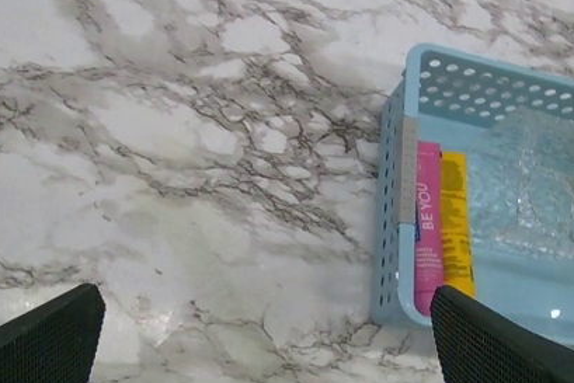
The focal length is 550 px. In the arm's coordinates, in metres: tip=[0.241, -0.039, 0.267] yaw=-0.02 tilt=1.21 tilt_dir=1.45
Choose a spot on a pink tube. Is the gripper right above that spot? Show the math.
Pink tube: pixel (428, 234)
Spot straight below the gripper: (188, 367)
Gap right in the picture ≈ 0.172 m
Gap up in the picture ≈ 0.097 m
Picture right, in the arm's axes = (cos(yaw), sin(yaw)) = (cos(-0.02), sin(-0.02)) = (1.000, -0.020)
Picture up, in the arm's axes = (-sin(yaw), cos(yaw)) = (0.020, 1.000)
Move = gap right * picture right + gap up * picture up = 0.172 * (1.000, -0.020) + 0.097 * (0.020, 1.000) = (0.174, 0.094) m
Target = tip + move = (0.241, -0.039) + (0.174, 0.094) = (0.415, 0.055) m
Length of the move = sqrt(0.174^2 + 0.094^2) = 0.198 m
Lined up (within 0.02 m)? 0.198 >= 0.02, so no
